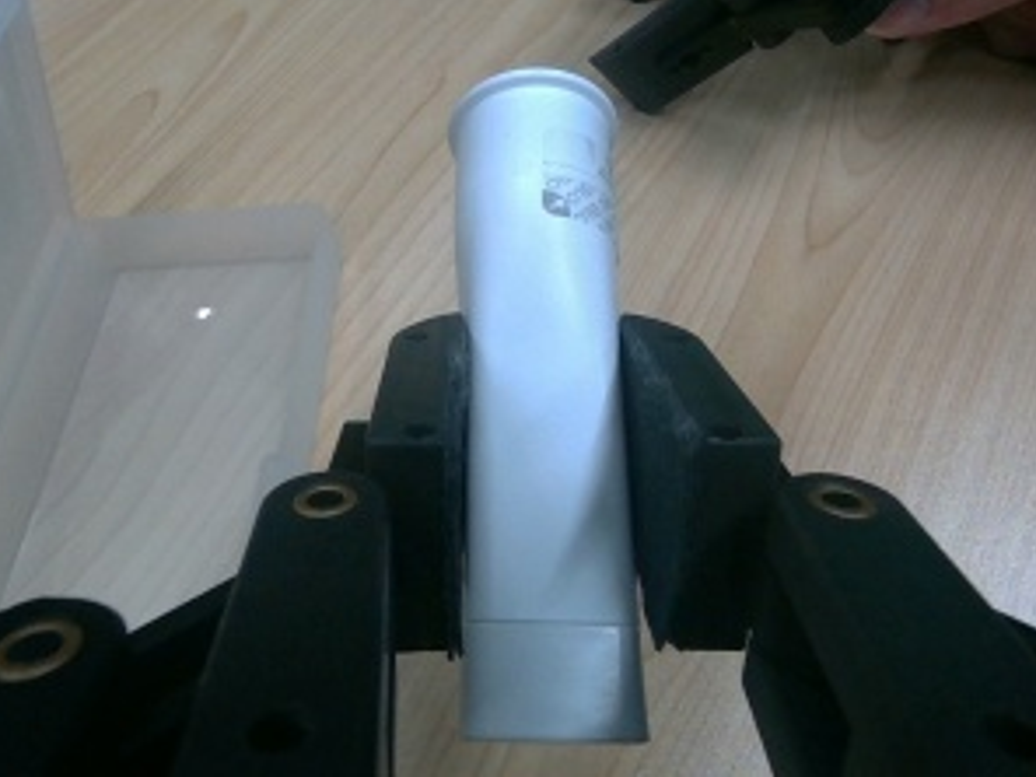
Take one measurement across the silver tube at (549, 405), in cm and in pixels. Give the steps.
True size ≈ 1.7 cm
Edge pixels: (470, 410), (617, 402)
Apparent size = sqrt((617 - 470)^2 + (410 - 402)^2) = 147 px
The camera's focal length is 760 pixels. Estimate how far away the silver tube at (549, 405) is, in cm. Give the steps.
Depth = focal length * true size / apparent size = 760 * 1.7 / 147 = 8.8 cm
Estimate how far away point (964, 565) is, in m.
0.15
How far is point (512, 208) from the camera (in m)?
0.10
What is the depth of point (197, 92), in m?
0.27
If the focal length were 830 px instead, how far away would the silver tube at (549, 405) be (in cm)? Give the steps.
Depth = focal length * true size / apparent size = 830 * 1.7 / 147 = 9.6 cm
